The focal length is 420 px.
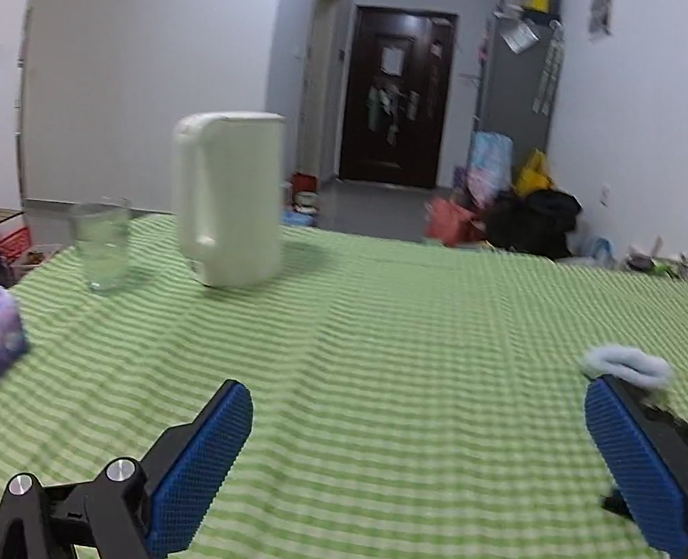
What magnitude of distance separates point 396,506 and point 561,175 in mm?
2575

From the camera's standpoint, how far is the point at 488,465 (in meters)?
0.260

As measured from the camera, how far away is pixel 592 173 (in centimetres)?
179.7

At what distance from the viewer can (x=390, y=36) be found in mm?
4062

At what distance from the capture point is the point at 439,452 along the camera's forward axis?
0.275m

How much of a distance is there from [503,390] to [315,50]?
4.040m

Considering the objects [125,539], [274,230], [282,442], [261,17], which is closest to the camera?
[125,539]

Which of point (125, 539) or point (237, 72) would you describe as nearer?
point (125, 539)

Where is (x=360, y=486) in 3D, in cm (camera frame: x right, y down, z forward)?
(0.6, 13.4, 24.7)

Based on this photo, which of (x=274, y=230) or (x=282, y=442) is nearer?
(x=282, y=442)

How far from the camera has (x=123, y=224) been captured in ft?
1.566

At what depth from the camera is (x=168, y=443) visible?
0.083 meters

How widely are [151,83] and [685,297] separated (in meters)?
3.236

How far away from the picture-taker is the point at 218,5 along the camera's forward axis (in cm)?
230.9

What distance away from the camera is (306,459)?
0.268 metres

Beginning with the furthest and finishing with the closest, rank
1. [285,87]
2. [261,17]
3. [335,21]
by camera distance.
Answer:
[335,21] → [285,87] → [261,17]

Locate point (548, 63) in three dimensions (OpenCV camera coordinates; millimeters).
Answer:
(1404, -1563, 2431)

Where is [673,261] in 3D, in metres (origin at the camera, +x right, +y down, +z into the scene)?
(0.950, -0.048, 0.937)

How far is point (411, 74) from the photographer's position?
4.180 meters

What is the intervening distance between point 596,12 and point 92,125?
3.672 metres

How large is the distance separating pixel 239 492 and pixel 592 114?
7.601ft

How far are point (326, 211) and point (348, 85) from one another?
1817 millimetres
